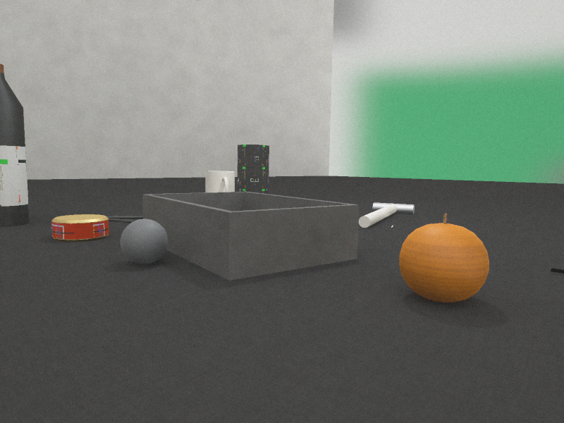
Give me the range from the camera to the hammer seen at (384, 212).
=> 98 cm
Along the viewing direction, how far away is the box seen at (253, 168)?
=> 118 cm
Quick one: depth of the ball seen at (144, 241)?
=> 48 cm
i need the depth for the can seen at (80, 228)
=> 64 cm
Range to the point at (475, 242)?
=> 36 cm
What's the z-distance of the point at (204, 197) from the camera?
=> 74 cm
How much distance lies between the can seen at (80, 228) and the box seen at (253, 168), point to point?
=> 60 cm
